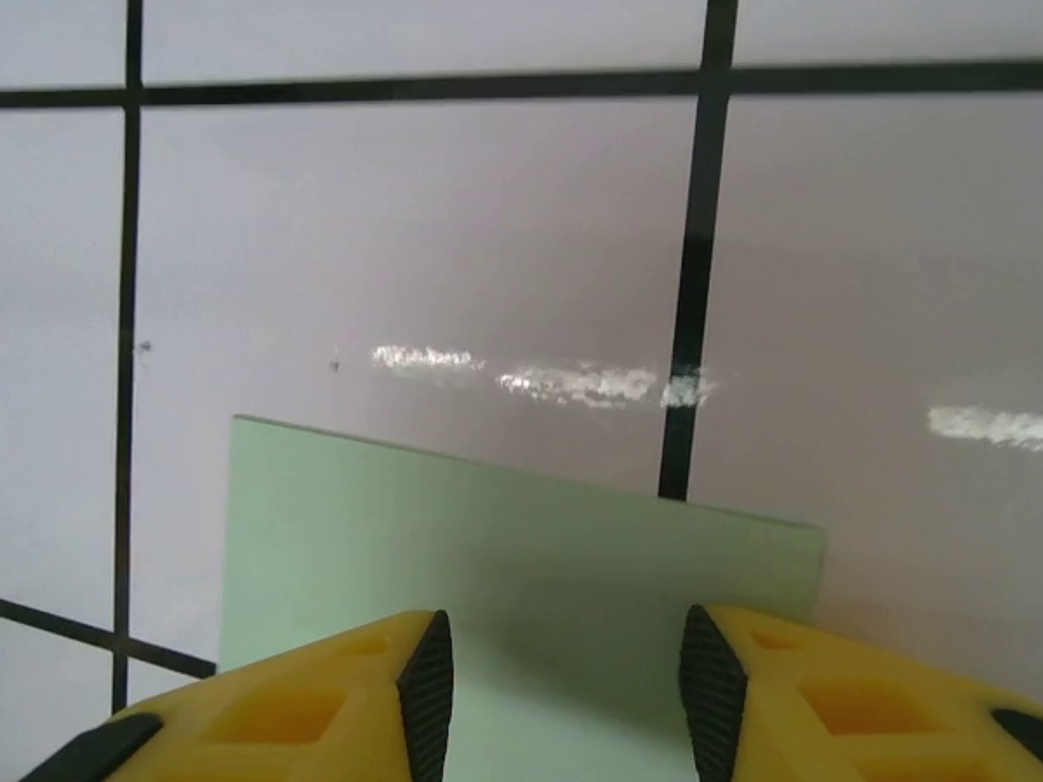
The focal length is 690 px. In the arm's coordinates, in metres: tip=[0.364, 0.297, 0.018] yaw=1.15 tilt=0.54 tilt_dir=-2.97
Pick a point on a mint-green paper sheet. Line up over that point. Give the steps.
Mint-green paper sheet: pixel (565, 583)
Where the gripper would land: (584, 627)
Offset right in the image ≈ -0.003 m
Offset up in the image ≈ 0.006 m
Image right, in the arm's axes = (cos(yaw), sin(yaw)) = (cos(1.15), sin(1.15)) = (0.408, 0.913)
Image up, in the arm's axes = (-sin(yaw), cos(yaw)) = (-0.913, 0.408)
Move = offset right × image right + offset up × image up = -0.003 × (0.408, 0.913) + 0.006 × (-0.913, 0.408) = (-0.007, 0.000) m
Goal = tip + move = (0.364, 0.297) + (-0.007, 0.000) = (0.357, 0.297) m
Distance to move = √((-0.007)² + 0.000²) = 0.007 m
Lined up already (within 0.02 m)? 0.007 < 0.02, so yes
